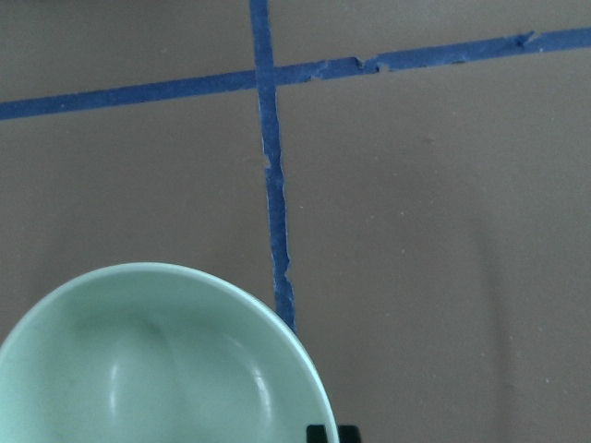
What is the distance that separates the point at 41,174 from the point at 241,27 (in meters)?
0.137

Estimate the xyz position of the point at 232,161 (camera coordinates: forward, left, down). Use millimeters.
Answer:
(225, 34, -31)

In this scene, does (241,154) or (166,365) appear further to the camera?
(241,154)

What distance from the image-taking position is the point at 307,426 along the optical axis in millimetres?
179

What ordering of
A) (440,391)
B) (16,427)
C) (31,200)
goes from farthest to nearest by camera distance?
(31,200) > (440,391) > (16,427)

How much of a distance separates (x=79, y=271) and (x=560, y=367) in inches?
9.87

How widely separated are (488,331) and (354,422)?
8.1cm

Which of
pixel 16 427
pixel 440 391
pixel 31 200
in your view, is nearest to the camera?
pixel 16 427

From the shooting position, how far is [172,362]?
0.203 meters

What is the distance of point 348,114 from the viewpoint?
21.9cm

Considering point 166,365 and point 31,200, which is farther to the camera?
point 31,200

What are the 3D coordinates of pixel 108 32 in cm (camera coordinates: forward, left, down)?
(23.5, 10.4, -10.3)

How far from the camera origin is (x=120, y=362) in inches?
7.91

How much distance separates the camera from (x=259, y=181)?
223mm

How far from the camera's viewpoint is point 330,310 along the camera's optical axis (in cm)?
21.8

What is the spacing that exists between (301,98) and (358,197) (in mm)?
59

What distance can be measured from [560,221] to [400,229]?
2.99 inches

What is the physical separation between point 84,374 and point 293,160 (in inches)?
5.60

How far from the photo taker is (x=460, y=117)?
0.698 ft

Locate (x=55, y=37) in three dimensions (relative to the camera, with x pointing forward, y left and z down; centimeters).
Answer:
(23.8, 13.5, -10.2)

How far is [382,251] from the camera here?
0.215m

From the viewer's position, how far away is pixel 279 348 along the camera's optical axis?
200 millimetres
